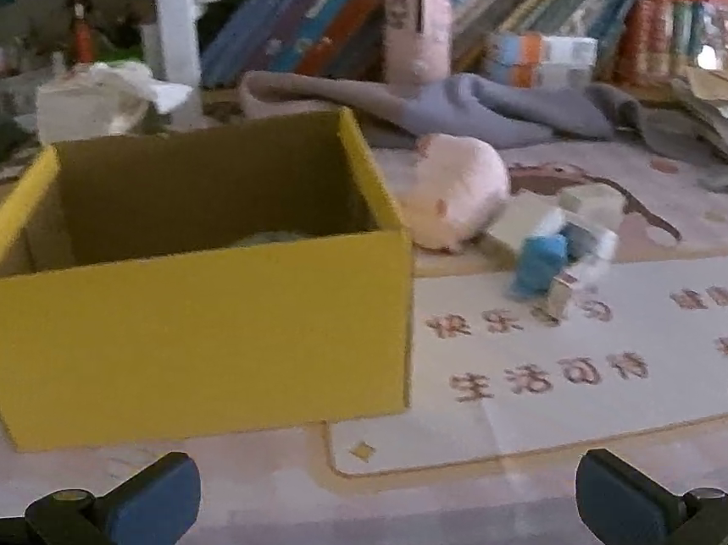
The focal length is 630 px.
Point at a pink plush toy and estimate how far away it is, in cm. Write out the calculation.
Pixel: (461, 189)
Edges: (414, 183), (501, 209)
Span in the image = √((501 - 414)² + (209 - 183)²) = 91 px
True span ≈ 7.6 cm
Depth = focal length · true span / span in the image = 630 · 7.6 / 91 = 52.6 cm
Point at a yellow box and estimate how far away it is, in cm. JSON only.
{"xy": [102, 304], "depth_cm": 28.7}
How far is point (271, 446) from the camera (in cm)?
34.7
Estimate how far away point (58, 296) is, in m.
0.278
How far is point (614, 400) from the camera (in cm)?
37.9
